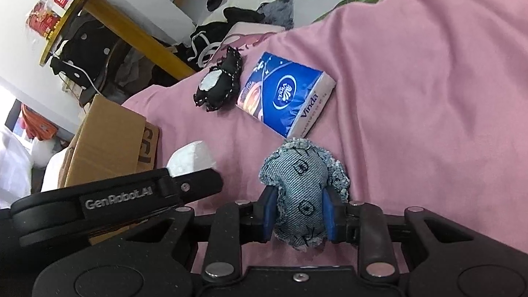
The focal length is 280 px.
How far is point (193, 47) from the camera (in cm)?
114.6
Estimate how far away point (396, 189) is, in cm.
14.2
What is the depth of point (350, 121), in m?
0.175
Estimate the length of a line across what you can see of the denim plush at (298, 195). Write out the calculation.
Physical span ≈ 5.1 cm
Opposite edges: (277, 237), (323, 148)
Span in the image = √((323 − 277)² + (237 − 148)²) = 100 px
